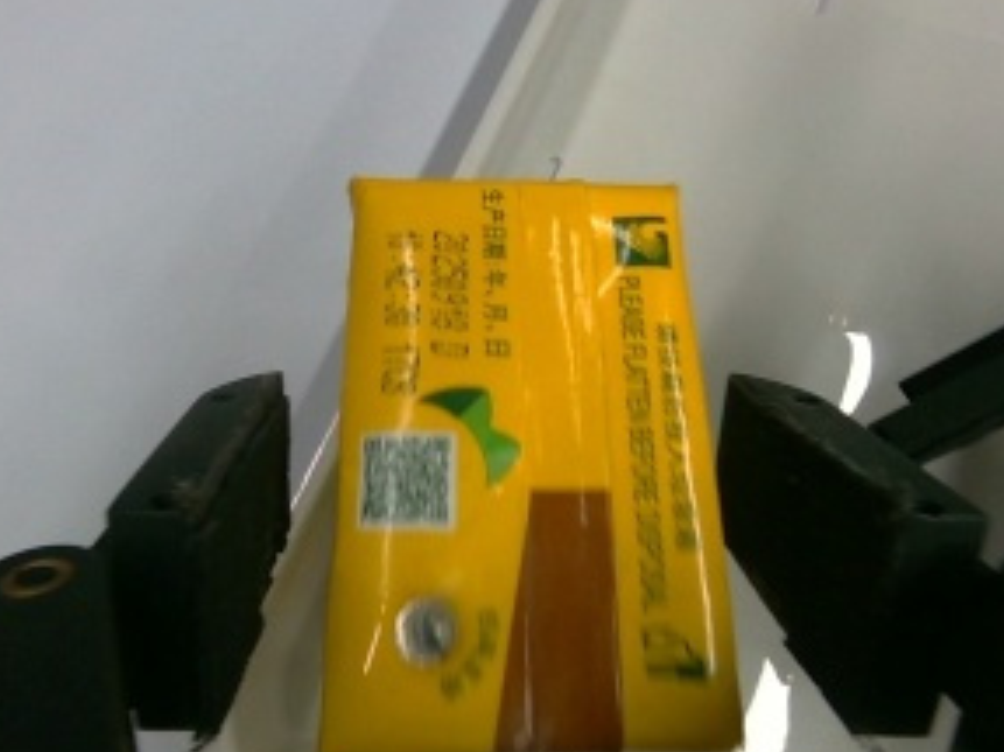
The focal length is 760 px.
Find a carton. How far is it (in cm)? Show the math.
Pixel: (519, 470)
Edges: (341, 472), (711, 472)
Size in pixels = 711 - 341 = 370 px
Physical size ≈ 4.5 cm
Depth = focal length * physical size / size in pixels = 760 * 4.5 / 370 = 9.2 cm
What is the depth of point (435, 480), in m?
0.091
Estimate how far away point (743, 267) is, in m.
0.211
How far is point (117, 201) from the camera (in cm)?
21.5
